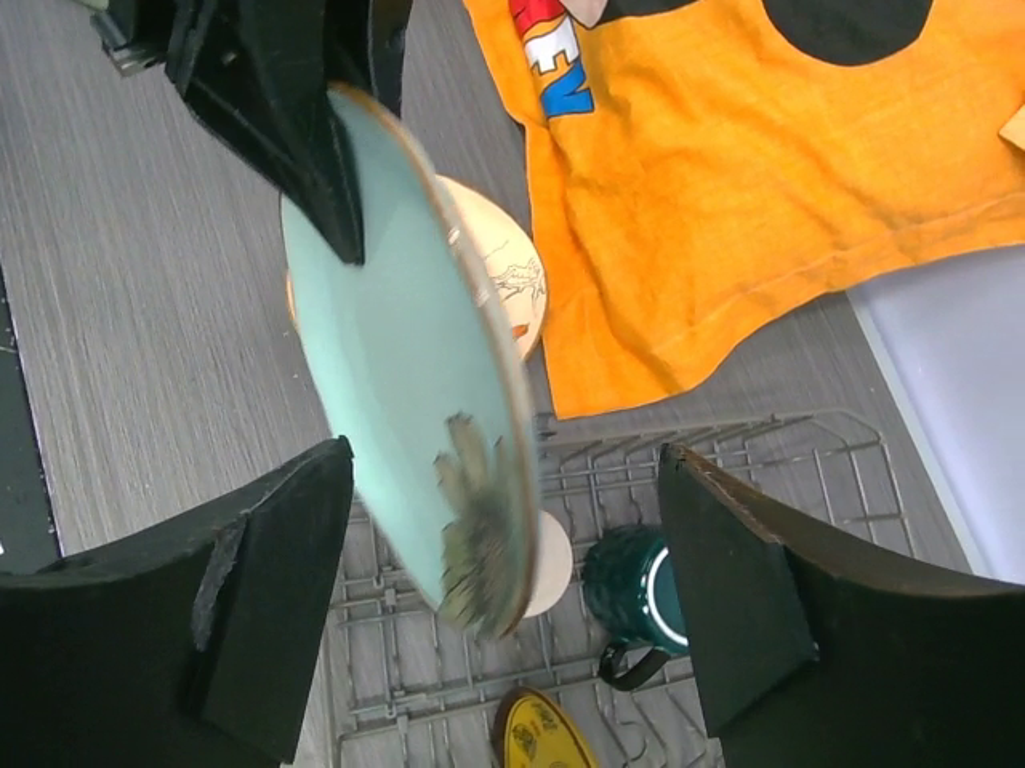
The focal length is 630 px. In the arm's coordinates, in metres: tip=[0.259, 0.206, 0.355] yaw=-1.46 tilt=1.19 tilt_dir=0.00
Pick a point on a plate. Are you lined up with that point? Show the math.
Plate: at (414, 364)
Spot straight below the gripper: (439, 504)
Gap right in the image ≈ -0.016 m
Gap up in the image ≈ 0.046 m
Image right, in the arm's axes = (cos(yaw), sin(yaw)) = (cos(-1.46), sin(-1.46)) = (0.111, -0.994)
Image up, in the arm's axes = (-sin(yaw), cos(yaw)) = (0.994, 0.111)
Move = gap right × image right + gap up × image up = -0.016 × (0.111, -0.994) + 0.046 × (0.994, 0.111) = (0.044, 0.021) m
New position = tip + move = (0.259, 0.206) + (0.044, 0.021) = (0.303, 0.227) m
Distance to move = √(0.044² + 0.021²) = 0.049 m
Lined up (within 0.02 m)? 0.049 ≥ 0.02, so no
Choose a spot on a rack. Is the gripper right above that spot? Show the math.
Rack: at (418, 688)
Spot straight below the gripper: (439, 504)
Gap right in the image ≈ 0.027 m (measured in the arm's xy plane; from this camera angle, the point appears left of the landing spot)
Gap up in the image ≈ -0.102 m
Image right, in the arm's axes = (cos(yaw), sin(yaw)) = (cos(-1.46), sin(-1.46)) = (0.111, -0.994)
Image up, in the arm's axes = (-sin(yaw), cos(yaw)) = (0.994, 0.111)
Move = gap right × image right + gap up × image up = 0.027 × (0.111, -0.994) + (-0.102) × (0.994, 0.111) = (-0.098, -0.038) m
New position = tip + move = (0.259, 0.206) + (-0.098, -0.038) = (0.161, 0.168) m
Distance to move = √((-0.098)² + (-0.038)²) = 0.105 m
Lined up (within 0.02 m)? 0.105 ≥ 0.02, so no
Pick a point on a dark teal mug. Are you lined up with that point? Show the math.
Dark teal mug: at (631, 599)
Spot straight below the gripper: (439, 504)
Gap right in the image ≈ 0.152 m
Gap up in the image ≈ -0.039 m
Image right, in the arm's axes = (cos(yaw), sin(yaw)) = (cos(-1.46), sin(-1.46)) = (0.111, -0.994)
Image up, in the arm's axes = (-sin(yaw), cos(yaw)) = (0.994, 0.111)
Move = gap right × image right + gap up × image up = 0.152 × (0.111, -0.994) + (-0.039) × (0.994, 0.111) = (-0.022, -0.155) m
New position = tip + move = (0.259, 0.206) + (-0.022, -0.155) = (0.237, 0.051) m
Distance to move = √((-0.022)² + (-0.155)²) = 0.157 m
Lined up (within 0.02 m)? 0.157 ≥ 0.02, so no
